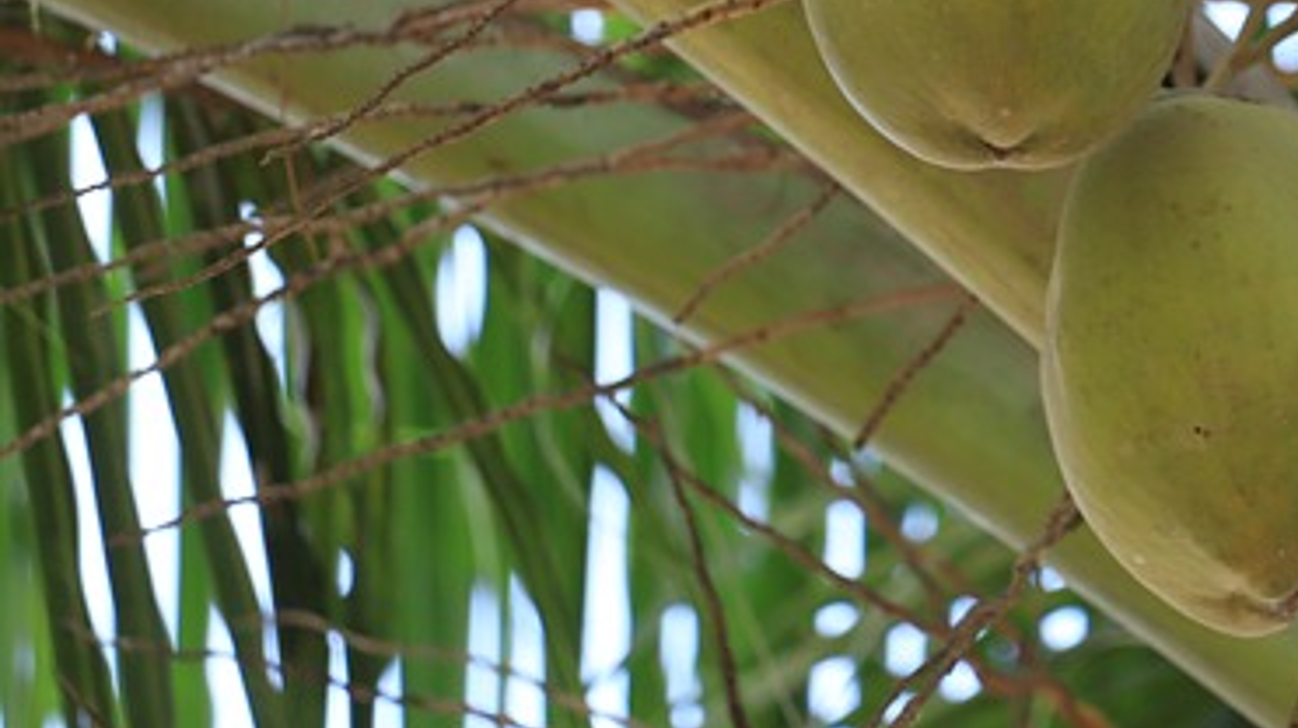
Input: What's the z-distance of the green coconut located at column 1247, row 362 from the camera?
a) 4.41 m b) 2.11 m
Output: b) 2.11 m
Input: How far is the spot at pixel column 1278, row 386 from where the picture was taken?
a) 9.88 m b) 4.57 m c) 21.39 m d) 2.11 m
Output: d) 2.11 m
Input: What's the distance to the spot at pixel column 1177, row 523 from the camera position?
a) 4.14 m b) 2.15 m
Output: b) 2.15 m
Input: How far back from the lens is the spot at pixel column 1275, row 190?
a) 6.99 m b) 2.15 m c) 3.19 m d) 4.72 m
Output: b) 2.15 m
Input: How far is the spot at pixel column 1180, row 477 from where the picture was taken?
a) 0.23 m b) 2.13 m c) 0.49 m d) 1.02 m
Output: b) 2.13 m
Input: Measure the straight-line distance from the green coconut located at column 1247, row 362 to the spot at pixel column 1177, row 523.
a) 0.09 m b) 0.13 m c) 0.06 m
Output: a) 0.09 m
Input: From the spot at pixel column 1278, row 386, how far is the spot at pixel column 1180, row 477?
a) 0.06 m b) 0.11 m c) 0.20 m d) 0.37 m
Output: a) 0.06 m
